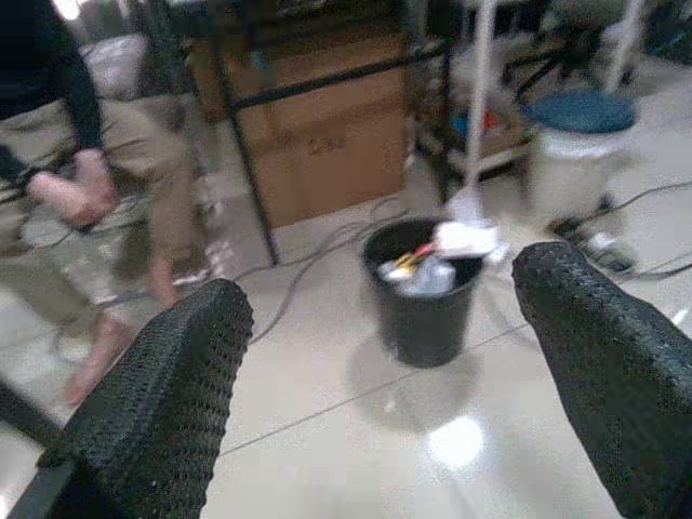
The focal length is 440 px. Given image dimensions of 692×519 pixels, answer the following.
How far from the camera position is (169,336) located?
7.1 cm

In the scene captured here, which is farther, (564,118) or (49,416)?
(564,118)

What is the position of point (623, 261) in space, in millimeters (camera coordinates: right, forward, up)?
(687, 1105, -9)

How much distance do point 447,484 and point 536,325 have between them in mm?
792

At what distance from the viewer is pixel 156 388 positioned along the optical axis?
2.49 inches

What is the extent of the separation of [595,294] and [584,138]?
117.9 cm

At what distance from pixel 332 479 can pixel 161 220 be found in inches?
26.24

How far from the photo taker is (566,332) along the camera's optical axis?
0.263 feet

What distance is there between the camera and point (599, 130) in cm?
105.8

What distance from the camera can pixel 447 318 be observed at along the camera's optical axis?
829 millimetres

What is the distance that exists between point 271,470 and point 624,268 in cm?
94.3

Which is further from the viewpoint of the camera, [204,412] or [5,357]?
[5,357]

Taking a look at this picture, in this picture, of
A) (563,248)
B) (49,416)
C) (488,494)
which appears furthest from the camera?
(488,494)

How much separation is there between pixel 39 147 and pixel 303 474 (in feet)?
2.868

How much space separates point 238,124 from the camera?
3.319ft

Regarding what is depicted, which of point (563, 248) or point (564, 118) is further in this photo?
point (564, 118)

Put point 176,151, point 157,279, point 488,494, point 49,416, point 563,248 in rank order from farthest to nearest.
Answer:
point 157,279 → point 176,151 → point 488,494 → point 49,416 → point 563,248

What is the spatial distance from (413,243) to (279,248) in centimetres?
48.9

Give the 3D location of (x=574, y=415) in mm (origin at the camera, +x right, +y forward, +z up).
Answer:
(41, 81, -29)

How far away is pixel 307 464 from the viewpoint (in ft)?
2.686

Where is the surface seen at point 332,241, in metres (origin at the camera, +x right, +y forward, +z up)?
(-0.056, 1.312, 0.048)

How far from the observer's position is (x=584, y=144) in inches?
42.89

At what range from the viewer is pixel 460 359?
95.8 cm
